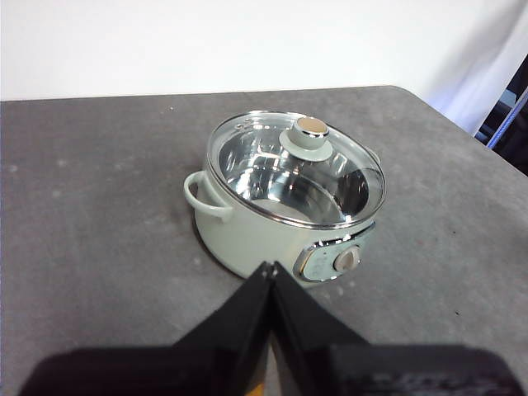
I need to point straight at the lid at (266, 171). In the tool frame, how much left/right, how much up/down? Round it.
0.01 m left; 0.09 m down

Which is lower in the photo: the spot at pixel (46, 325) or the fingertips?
the spot at pixel (46, 325)

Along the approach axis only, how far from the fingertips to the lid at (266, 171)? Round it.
0.43 m

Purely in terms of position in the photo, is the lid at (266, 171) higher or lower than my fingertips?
higher

